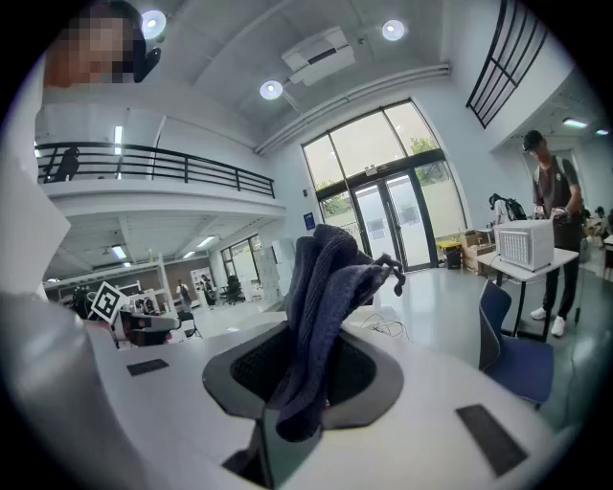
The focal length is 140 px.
Query: Compare the depth of the point at (x=364, y=309) and the point at (x=384, y=208); which is closer to the camera?
Result: point at (x=364, y=309)
Query: Determine whether the point at (x=327, y=167) is positioned at a distance of less than 1.7 m from the camera. True or false?
Result: false
Query: depth of the point at (x=436, y=310)
Report lengths in meters. No need to be exact.
Result: 1.4
Query: Compare the depth of the point at (x=421, y=235) and the point at (x=285, y=199). Which is farther?
Result: point at (x=285, y=199)
Query: What depth would a depth sensor at the camera report for the point at (x=385, y=159) in meters? No need to be exact.
Result: 3.0
